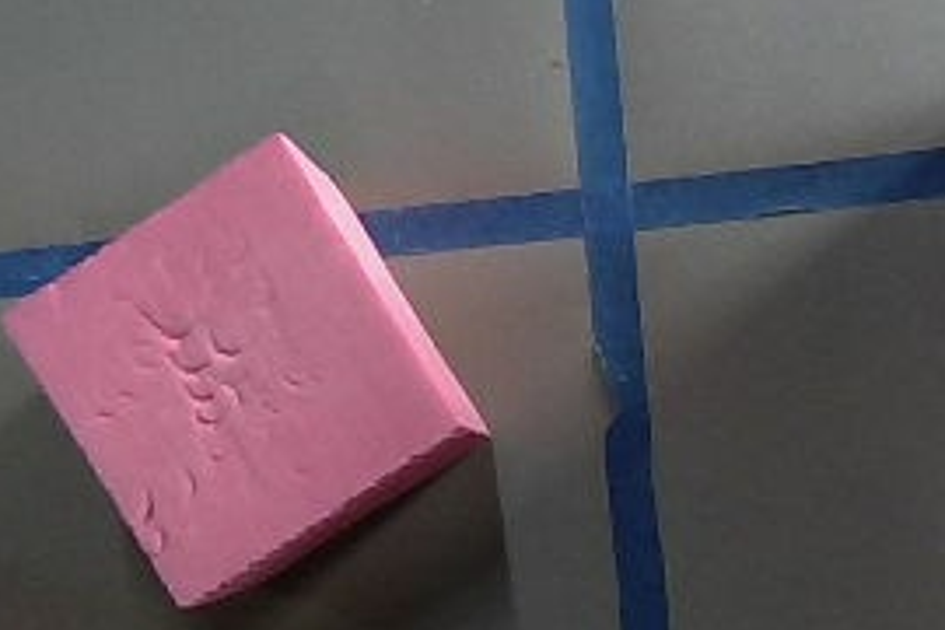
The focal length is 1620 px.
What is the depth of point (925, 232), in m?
0.332
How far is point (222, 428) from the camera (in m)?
0.284
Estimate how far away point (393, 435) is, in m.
0.282
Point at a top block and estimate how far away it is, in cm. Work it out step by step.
Position in the image: (239, 369)
Endpoints: (148, 218), (342, 530)
Size in the image = √((342 − 148)² + (530 − 218)²) = 367 px
Physical size ≈ 6.4 cm
Distance = focal length × physical size ÷ size in the image = 1620 × 6.4 ÷ 367 = 28.3 cm
